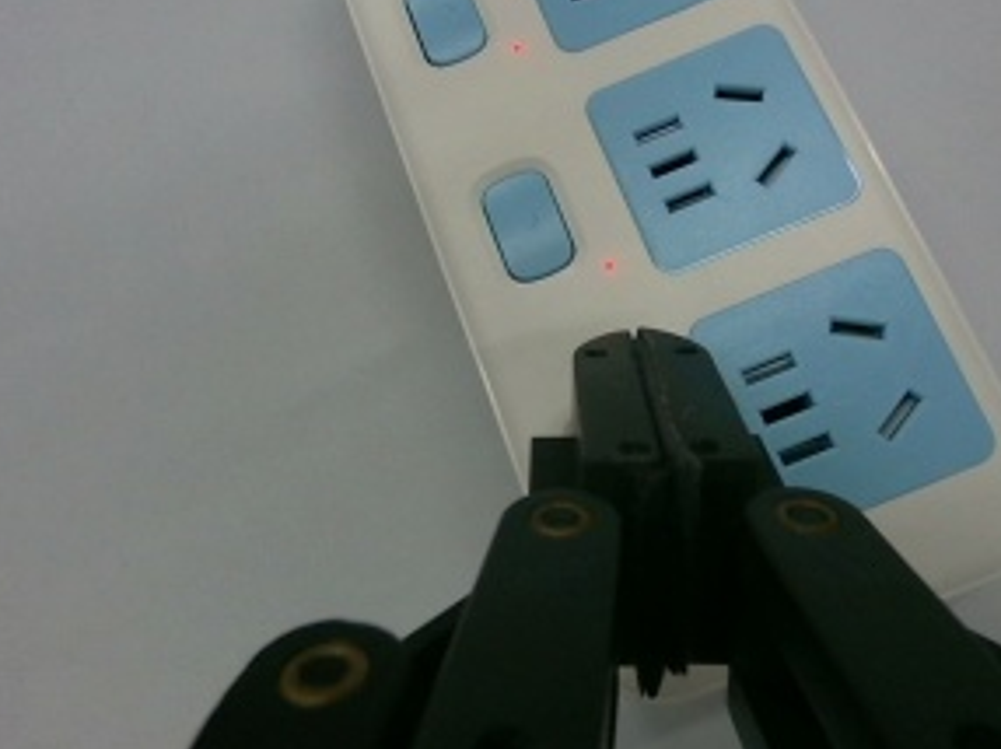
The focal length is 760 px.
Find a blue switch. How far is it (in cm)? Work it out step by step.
Position in the image: (526, 218)
Edges: (494, 239), (560, 214)
Size in pixels = √((560 − 494)² + (239 − 214)²) = 71 px
Real size ≈ 1.1 cm
Distance from the camera = focal length × real size ÷ size in pixels = 760 × 1.1 ÷ 71 = 11.8 cm
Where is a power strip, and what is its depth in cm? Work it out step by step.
Position in the image: (652, 187)
Edges: (473, 343), (871, 144)
Size in pixels = √((871 − 473)² + (343 − 144)²) = 445 px
Real size ≈ 7.0 cm
Distance from the camera = focal length × real size ÷ size in pixels = 760 × 7.0 ÷ 445 = 12.0 cm
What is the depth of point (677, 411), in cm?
8.3
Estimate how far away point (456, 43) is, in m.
0.13
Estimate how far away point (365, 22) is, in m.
0.14
